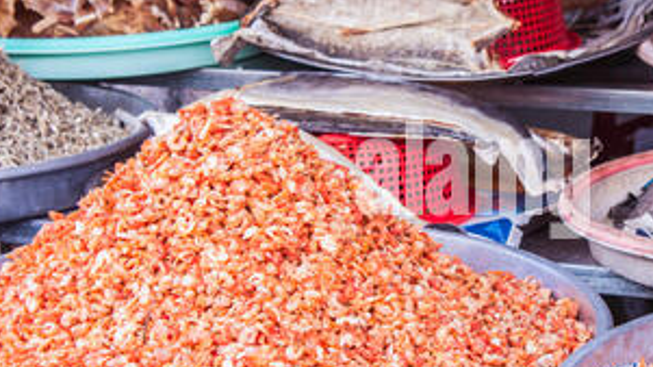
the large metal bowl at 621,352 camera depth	1.42 m.
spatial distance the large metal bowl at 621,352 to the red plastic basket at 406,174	0.48 m.
